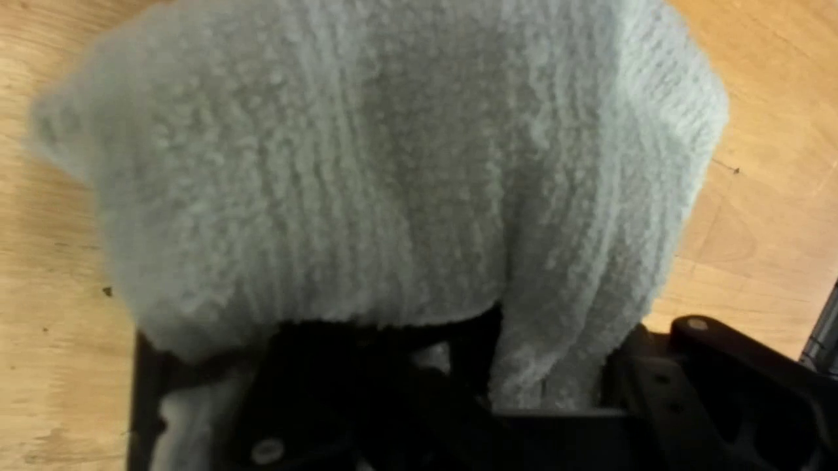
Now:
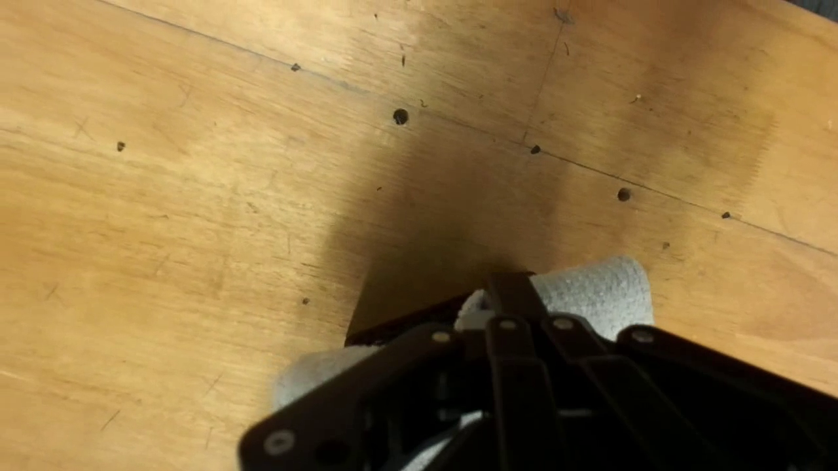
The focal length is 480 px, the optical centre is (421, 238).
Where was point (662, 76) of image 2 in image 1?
out of view
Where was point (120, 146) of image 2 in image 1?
out of view
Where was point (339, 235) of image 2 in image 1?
out of view
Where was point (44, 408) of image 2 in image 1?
out of view
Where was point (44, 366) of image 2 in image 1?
out of view
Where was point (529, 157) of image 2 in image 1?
out of view
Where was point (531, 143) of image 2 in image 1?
out of view
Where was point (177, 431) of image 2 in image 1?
out of view
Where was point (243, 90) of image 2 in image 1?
out of view
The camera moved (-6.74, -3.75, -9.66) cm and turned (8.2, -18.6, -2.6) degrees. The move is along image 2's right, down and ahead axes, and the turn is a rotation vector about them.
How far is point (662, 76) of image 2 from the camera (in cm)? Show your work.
In image 1: out of view, so can't triangulate
Depth by eye ≈ 31.6 cm
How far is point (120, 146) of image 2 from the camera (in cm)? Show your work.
In image 1: out of view, so can't triangulate
Depth by eye ≈ 28.8 cm
